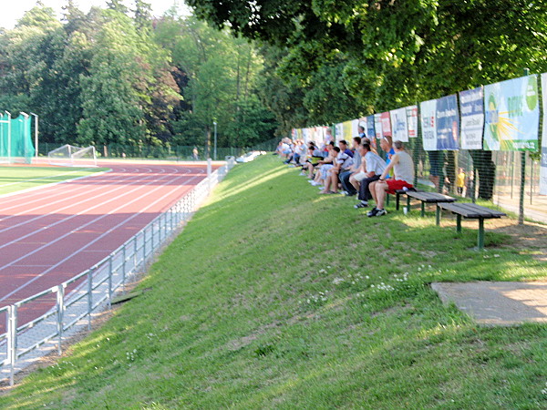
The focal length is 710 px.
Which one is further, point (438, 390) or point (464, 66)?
point (464, 66)

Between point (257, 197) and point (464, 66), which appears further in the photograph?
point (257, 197)

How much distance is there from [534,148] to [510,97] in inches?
41.2

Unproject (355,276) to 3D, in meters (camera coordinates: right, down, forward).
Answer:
(1.01, 0.89, 8.84)

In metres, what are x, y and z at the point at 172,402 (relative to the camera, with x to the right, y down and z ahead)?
(-0.90, 1.76, 6.38)

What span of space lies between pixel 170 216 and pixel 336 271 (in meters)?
14.3

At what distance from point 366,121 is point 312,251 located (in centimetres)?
867

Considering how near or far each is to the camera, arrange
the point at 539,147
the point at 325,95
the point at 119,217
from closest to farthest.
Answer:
the point at 539,147, the point at 119,217, the point at 325,95

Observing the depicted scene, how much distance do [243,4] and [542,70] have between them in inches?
313

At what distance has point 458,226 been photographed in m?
10.2

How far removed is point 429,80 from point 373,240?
731cm

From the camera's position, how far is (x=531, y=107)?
8945 millimetres

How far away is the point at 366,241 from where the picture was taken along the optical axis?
10.5 m

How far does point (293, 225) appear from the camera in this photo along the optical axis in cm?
1447

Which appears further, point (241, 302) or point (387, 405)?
point (241, 302)

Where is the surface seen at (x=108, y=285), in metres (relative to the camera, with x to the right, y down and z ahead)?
(-3.08, 1.51, 13.38)

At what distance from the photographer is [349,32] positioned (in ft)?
48.0

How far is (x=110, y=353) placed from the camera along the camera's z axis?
995cm

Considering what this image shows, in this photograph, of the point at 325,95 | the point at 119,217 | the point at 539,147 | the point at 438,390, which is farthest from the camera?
the point at 325,95

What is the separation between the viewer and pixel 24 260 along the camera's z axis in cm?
1920

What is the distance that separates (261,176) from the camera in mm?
34625

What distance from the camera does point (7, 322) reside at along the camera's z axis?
364 inches

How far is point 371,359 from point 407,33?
28.7 ft
